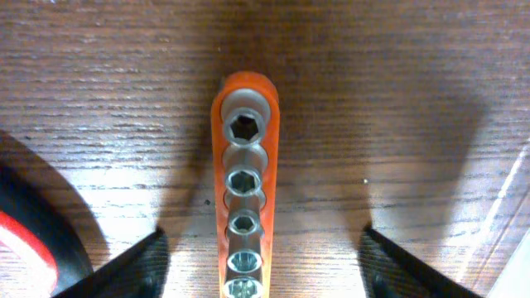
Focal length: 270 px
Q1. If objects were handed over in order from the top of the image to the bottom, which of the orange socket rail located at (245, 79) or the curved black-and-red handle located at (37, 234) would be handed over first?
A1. the orange socket rail

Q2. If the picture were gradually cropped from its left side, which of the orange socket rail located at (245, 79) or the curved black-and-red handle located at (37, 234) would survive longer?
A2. the orange socket rail

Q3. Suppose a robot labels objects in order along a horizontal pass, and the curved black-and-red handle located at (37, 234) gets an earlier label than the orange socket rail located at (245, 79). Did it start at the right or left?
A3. left

